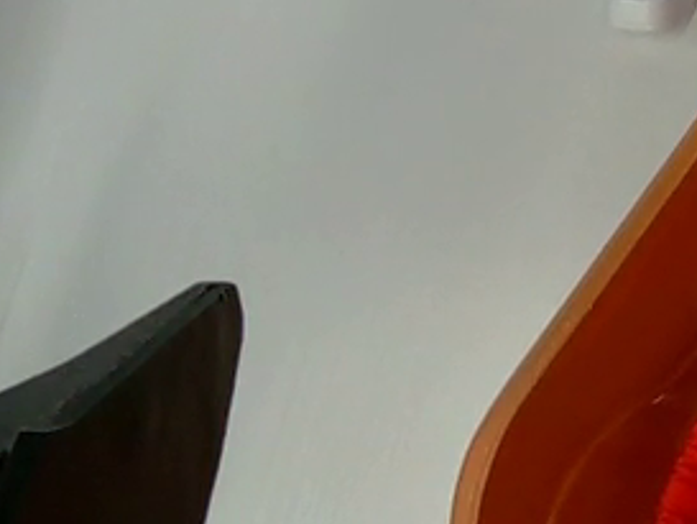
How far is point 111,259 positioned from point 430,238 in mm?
198

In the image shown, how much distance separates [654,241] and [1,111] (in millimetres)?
492

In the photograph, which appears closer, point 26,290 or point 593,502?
point 593,502

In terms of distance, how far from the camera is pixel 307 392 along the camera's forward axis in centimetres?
49.0

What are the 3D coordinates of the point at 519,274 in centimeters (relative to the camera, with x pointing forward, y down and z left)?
(43.6, 0.6, -7.5)

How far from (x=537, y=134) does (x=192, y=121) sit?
202 millimetres

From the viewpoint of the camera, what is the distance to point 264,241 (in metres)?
0.52

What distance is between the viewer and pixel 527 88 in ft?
1.46

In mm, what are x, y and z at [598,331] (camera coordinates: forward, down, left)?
(254, 18, -64)

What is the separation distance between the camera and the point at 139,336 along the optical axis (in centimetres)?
12.6

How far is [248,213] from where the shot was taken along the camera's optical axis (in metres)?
0.52

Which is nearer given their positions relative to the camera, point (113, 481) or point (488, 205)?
point (113, 481)

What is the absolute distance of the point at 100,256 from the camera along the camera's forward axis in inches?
22.62

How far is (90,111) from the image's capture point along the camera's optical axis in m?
0.59

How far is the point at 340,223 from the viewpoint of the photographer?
491 millimetres

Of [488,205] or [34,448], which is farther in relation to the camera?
[488,205]

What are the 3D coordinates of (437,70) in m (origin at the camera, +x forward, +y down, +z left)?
(0.471, -0.091, -0.043)

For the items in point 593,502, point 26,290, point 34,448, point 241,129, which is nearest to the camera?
point 34,448

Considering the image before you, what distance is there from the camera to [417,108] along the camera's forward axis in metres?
0.47

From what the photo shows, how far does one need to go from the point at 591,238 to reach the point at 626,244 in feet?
0.61

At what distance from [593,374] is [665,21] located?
197 millimetres

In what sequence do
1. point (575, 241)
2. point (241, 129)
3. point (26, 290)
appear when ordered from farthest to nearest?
point (26, 290)
point (241, 129)
point (575, 241)

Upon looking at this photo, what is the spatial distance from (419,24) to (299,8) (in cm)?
7.4
